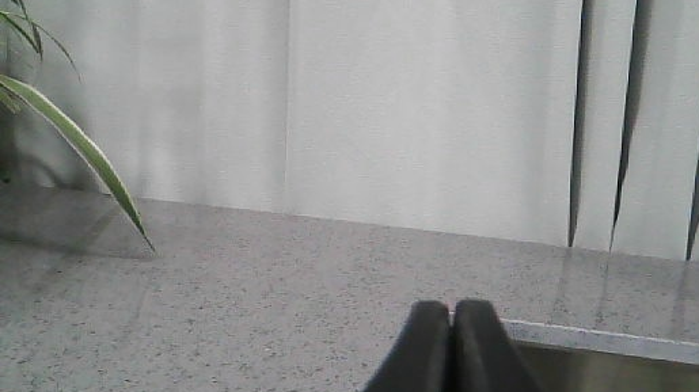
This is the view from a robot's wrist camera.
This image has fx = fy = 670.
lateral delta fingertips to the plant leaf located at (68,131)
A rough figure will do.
24 cm to the left
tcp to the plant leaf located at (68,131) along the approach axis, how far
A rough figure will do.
35 cm
